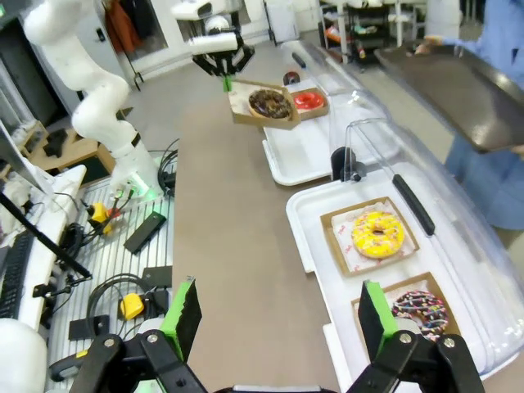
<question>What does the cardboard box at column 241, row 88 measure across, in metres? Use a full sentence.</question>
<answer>The real width of the cardboard box at column 241, row 88 is roughly 0.137 m.</answer>
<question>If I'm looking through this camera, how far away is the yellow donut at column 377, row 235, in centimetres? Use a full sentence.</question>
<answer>The estimated depth of the yellow donut at column 377, row 235 from the camera is 48.5 cm.</answer>
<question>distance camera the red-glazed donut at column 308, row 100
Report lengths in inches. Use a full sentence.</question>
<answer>The red-glazed donut at column 308, row 100 lies at roughly 32.4 in from the camera.</answer>
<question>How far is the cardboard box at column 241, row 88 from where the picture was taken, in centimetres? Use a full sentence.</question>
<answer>The cardboard box at column 241, row 88 has a depth from the camera of 60.1 cm.</answer>
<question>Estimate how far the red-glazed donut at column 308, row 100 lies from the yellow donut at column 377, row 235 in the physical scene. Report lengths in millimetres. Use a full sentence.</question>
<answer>The straight-line distance between the yellow donut at column 377, row 235 and the red-glazed donut at column 308, row 100 is 494 mm.</answer>
